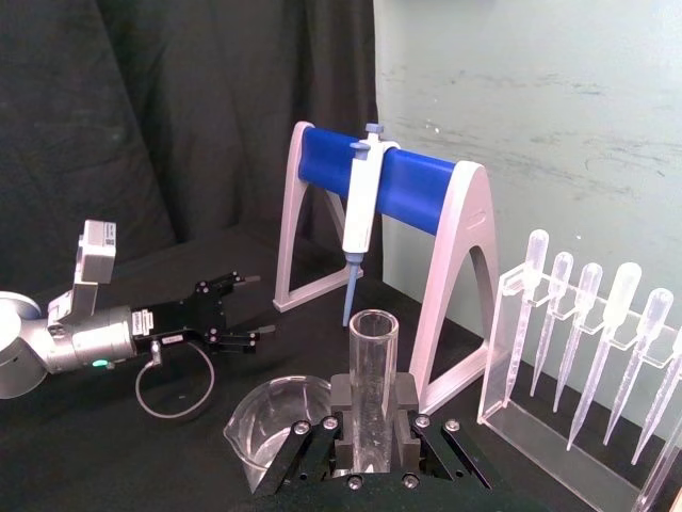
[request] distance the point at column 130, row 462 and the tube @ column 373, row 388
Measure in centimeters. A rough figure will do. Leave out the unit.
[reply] 42
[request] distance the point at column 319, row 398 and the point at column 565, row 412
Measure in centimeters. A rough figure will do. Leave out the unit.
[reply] 29
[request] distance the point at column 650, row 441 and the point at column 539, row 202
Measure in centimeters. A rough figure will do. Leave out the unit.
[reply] 44
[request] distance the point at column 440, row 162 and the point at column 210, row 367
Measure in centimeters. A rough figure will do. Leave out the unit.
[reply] 35
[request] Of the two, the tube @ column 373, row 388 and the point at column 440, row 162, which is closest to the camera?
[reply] tube @ column 373, row 388
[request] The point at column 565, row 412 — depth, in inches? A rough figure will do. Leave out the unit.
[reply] 18
